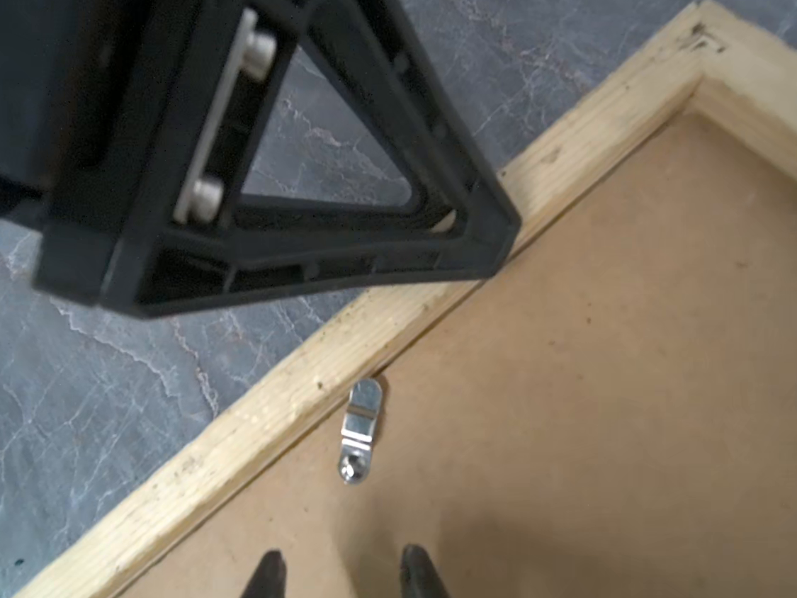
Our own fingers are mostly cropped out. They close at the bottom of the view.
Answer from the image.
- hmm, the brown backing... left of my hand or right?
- Right.
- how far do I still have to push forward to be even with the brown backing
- 13mm.
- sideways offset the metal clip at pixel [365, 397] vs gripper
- 8mm to the right.
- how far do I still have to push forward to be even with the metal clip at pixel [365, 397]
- 37mm.
